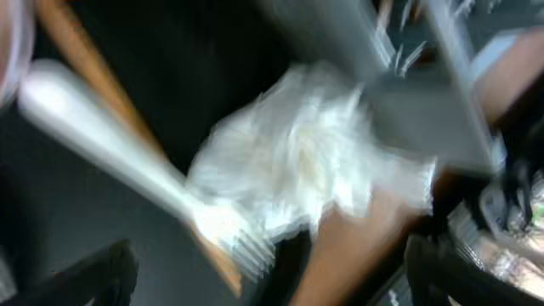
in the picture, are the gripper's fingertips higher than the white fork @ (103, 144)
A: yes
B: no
B

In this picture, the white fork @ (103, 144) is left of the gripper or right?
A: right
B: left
B

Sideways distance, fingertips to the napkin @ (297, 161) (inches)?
Right by 0.6 inches

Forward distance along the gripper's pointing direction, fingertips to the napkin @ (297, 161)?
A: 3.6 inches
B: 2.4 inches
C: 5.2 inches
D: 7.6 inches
B

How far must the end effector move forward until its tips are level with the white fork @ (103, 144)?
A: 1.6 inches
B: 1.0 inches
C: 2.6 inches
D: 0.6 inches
C

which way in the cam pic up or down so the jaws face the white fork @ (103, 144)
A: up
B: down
A

